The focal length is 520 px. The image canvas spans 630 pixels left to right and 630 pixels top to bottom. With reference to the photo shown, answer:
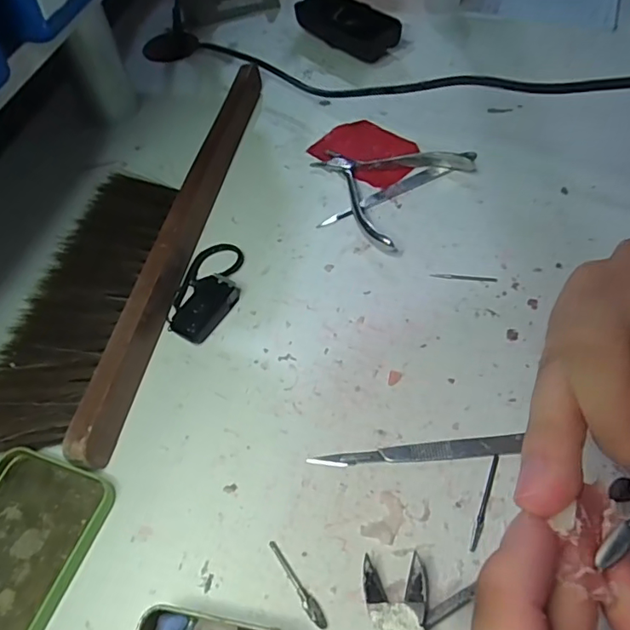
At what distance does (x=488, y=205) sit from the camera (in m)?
0.375

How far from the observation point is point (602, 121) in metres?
0.406

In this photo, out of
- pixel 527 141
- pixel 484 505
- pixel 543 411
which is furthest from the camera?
pixel 527 141

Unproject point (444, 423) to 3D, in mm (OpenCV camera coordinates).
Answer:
(71, 59, 282)

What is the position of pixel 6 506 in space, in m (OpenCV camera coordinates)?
(-0.165, 0.103, 0.276)

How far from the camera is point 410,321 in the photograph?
32.2 centimetres

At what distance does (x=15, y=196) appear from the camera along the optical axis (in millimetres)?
439

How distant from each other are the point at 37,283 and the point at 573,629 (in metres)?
0.341

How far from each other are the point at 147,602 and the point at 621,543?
0.682ft

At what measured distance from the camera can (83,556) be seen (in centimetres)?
25.7

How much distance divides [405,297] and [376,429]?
0.305 ft

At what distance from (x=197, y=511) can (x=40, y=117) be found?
0.366 meters

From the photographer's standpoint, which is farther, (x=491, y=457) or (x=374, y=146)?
(x=374, y=146)

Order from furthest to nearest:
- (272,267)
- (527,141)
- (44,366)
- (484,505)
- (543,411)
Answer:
1. (527,141)
2. (272,267)
3. (44,366)
4. (484,505)
5. (543,411)

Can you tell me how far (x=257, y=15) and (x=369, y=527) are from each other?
0.550 metres

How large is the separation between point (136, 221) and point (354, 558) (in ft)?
0.852

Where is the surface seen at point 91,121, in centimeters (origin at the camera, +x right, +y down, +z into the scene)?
(-20.0, -17.4, 46.3)

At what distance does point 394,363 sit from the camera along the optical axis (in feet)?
1.001

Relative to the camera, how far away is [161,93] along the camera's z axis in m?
0.498

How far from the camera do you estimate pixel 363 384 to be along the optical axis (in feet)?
0.981

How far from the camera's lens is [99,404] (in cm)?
27.5

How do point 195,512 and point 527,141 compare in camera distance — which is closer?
point 195,512

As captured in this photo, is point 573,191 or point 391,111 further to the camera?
point 391,111
